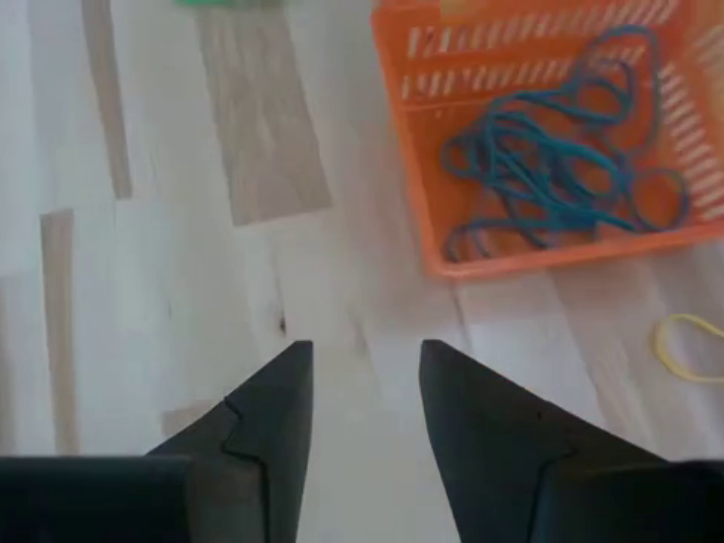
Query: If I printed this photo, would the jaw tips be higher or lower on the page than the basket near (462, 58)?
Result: lower
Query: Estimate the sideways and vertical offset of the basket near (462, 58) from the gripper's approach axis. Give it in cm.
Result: right by 5.1cm, up by 7.0cm
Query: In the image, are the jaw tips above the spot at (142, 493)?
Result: yes
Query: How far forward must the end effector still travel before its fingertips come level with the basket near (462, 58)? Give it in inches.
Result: approx. 5.5in
